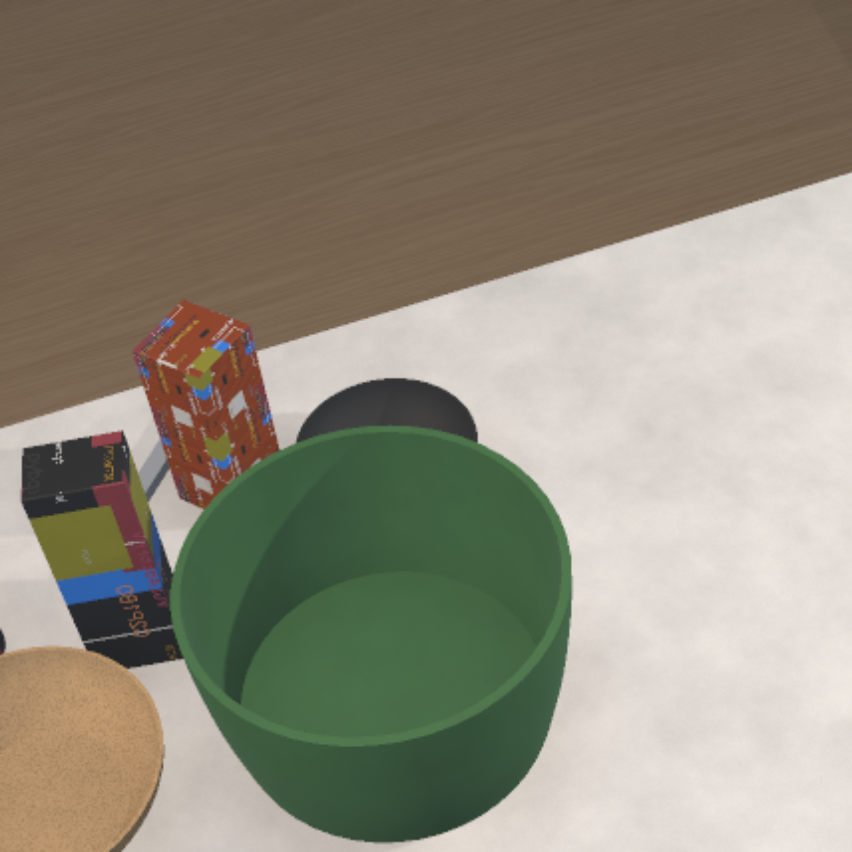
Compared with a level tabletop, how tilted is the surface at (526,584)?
approx. 82 deg
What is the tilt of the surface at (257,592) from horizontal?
approx. 81 deg
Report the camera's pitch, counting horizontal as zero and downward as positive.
approx. 46 deg
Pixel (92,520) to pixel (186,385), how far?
approx. 109 mm
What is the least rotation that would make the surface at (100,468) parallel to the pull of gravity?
approx. 90 deg
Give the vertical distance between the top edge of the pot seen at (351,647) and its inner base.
approx. 104 mm
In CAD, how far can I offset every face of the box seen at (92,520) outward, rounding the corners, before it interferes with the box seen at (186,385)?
approx. 64 mm
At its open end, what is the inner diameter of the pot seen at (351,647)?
approx. 185 mm
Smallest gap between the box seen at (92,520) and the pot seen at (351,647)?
approx. 23 mm
